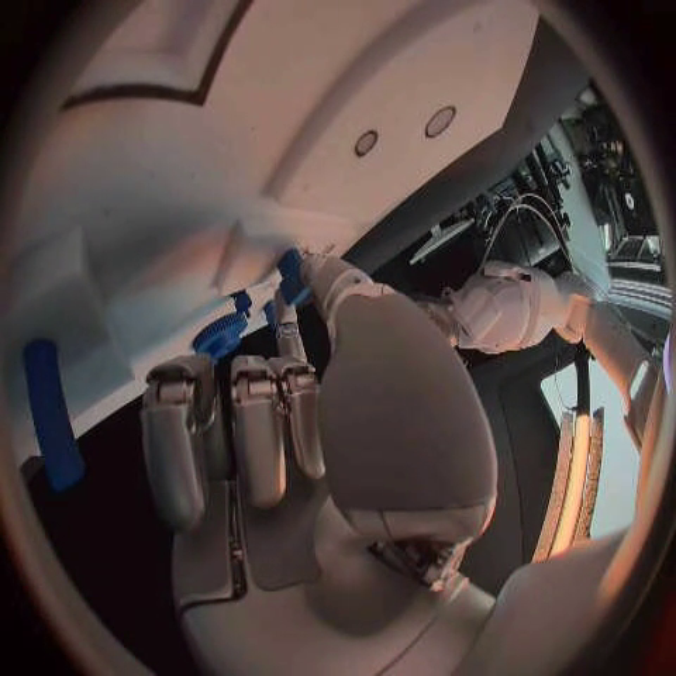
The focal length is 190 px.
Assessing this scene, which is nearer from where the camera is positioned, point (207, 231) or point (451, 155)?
point (207, 231)

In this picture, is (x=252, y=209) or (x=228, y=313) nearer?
(x=252, y=209)

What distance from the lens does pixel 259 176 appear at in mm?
62

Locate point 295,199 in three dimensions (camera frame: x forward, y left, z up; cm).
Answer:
(7.7, 1.7, 5.1)

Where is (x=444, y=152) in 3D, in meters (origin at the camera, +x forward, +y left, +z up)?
(0.107, -0.089, 0.118)

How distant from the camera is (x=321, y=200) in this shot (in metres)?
0.091

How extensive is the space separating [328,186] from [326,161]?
0.018 metres

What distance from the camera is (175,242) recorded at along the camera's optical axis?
0.187 feet

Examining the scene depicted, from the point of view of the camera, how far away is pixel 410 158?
9.5 cm

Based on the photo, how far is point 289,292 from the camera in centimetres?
12.8

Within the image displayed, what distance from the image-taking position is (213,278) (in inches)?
3.94

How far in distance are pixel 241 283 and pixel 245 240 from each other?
38mm

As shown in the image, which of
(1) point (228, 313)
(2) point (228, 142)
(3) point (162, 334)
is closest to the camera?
(2) point (228, 142)

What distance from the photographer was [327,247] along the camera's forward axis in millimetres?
157

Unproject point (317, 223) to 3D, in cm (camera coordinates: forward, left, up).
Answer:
(11.4, 1.0, 5.9)

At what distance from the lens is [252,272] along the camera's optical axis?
11.3 centimetres

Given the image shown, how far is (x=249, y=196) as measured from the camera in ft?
0.223

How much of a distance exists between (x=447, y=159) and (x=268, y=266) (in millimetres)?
172

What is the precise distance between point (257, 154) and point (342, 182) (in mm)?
49

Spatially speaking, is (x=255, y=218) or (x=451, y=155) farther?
(x=451, y=155)

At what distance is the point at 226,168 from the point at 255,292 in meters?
0.122

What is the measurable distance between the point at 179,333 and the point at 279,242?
100mm

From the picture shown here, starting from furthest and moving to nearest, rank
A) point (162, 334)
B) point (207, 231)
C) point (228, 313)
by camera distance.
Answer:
point (228, 313), point (162, 334), point (207, 231)
